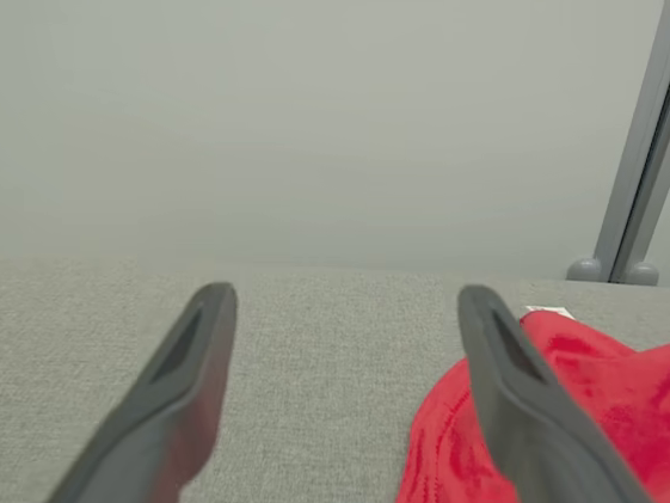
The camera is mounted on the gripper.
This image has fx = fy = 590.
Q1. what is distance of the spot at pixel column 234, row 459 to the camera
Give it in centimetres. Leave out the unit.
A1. 25.8

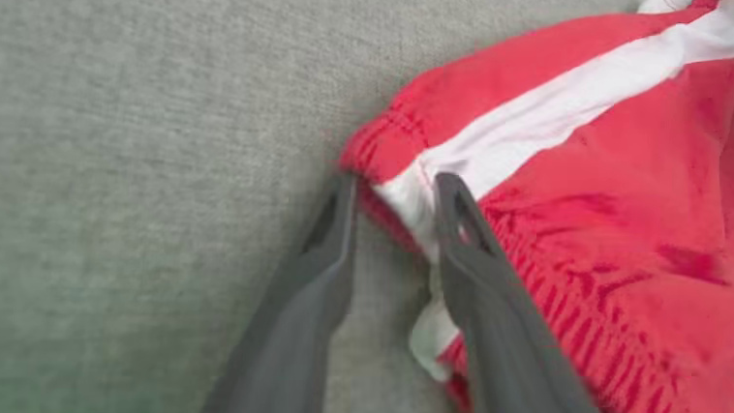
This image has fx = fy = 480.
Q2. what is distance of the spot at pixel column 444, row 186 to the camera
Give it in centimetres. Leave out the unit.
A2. 10.3

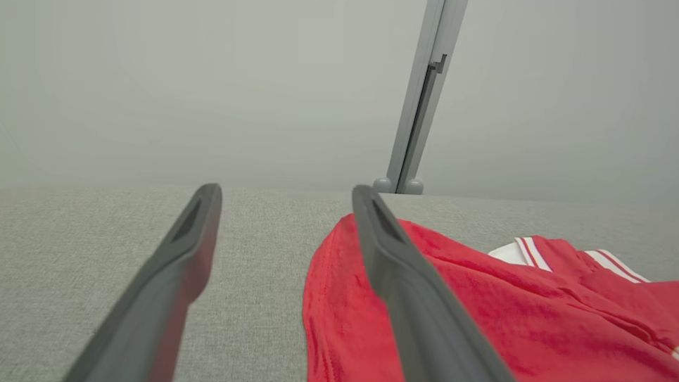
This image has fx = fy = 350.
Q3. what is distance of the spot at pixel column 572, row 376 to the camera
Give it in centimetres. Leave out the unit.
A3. 22.1

